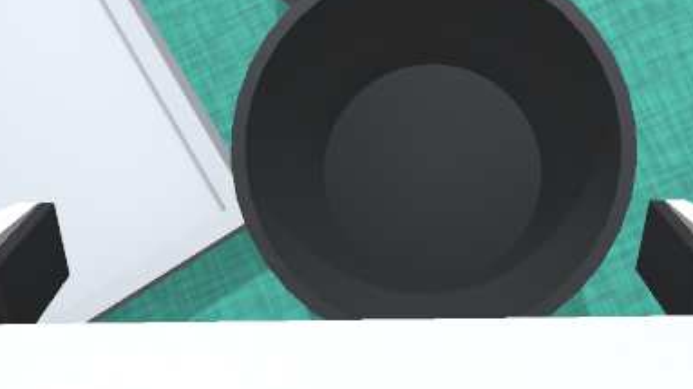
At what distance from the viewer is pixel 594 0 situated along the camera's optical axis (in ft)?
0.750

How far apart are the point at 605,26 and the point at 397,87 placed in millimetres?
78

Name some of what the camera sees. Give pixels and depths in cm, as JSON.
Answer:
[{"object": "tray", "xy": [13, 98], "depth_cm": 25.4}, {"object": "mug", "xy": [433, 142], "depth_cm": 23.1}]

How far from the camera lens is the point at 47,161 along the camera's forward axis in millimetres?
251

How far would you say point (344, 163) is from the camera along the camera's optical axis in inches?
9.27

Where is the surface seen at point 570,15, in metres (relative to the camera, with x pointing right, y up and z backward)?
(0.046, 0.037, -0.130)

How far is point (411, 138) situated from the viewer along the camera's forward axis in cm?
23.2

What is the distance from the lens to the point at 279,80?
152 millimetres

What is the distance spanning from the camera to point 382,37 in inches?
7.30

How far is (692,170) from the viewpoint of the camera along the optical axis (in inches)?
8.79

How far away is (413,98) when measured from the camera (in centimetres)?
23.3

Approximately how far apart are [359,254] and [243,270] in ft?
0.146

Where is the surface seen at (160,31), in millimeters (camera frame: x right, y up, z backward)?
(-70, 62, -250)
